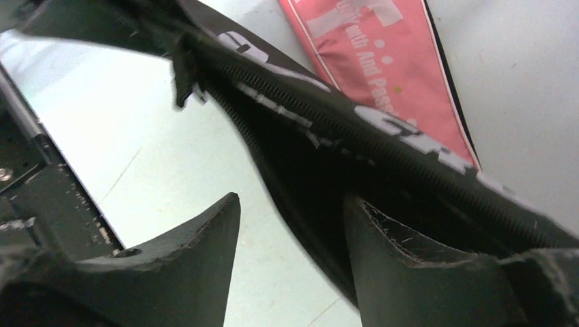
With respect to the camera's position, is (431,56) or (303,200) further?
(431,56)

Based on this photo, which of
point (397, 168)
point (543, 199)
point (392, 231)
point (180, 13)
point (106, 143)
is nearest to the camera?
point (392, 231)

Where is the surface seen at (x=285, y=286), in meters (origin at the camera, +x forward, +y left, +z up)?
(0.283, 0.006, -0.119)

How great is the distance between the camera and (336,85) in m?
0.334

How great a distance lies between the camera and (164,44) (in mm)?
138

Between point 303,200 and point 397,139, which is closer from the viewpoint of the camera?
point 397,139

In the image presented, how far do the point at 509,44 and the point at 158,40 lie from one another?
40.1 centimetres

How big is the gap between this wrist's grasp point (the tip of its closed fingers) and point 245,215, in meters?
0.166

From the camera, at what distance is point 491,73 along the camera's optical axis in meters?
0.343

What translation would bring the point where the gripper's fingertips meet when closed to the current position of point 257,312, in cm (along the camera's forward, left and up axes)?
(12.8, 3.2, -12.3)

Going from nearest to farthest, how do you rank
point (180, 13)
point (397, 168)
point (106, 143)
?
point (397, 168), point (180, 13), point (106, 143)

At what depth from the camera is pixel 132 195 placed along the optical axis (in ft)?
1.036

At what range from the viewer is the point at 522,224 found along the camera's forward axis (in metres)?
0.101

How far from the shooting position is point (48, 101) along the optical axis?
354 mm

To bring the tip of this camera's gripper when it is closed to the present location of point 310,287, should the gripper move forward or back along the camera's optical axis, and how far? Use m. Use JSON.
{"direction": "forward", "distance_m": 0.133}

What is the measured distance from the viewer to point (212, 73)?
0.414 ft

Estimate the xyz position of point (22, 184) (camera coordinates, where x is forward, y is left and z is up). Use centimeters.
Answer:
(32.0, 29.6, -2.2)

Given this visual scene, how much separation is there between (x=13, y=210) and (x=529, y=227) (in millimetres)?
434

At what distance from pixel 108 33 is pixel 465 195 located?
16.0cm

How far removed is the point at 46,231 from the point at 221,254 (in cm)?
30.2

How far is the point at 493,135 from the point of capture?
0.320 metres

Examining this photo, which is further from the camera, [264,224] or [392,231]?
[264,224]

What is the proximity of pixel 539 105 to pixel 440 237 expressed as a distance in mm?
317

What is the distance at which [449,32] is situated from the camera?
0.362m

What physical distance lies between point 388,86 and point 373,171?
0.211 meters

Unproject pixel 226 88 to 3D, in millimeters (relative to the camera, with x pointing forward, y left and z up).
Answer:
(128, 29, 33)

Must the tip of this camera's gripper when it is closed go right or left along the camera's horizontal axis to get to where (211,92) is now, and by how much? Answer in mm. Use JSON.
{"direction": "left", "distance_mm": 35}
